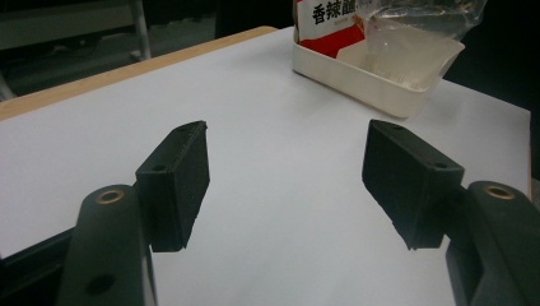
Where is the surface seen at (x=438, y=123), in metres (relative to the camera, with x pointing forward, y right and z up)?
(0.414, 0.254, 0.046)

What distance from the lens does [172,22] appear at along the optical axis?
2.325m

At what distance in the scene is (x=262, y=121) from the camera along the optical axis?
0.360 metres

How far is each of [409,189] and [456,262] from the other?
0.022m

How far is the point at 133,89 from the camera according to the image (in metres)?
0.379

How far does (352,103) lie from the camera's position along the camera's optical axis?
425 millimetres

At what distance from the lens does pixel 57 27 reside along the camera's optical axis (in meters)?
1.371

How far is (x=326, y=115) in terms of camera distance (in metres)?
0.392

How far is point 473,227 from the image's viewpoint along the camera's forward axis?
0.210 feet

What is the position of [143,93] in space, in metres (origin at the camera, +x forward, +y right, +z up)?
(0.375, -0.173, 0.081)

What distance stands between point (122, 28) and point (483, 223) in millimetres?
2449

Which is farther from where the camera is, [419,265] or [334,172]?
[334,172]

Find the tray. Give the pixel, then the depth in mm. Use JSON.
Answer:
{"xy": [381, 68], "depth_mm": 498}

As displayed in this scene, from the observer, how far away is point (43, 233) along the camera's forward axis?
0.213 metres

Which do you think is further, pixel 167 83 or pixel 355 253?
pixel 167 83

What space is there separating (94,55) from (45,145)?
1903 millimetres

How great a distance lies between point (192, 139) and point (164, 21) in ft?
8.462

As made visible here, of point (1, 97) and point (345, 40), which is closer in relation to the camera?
point (345, 40)
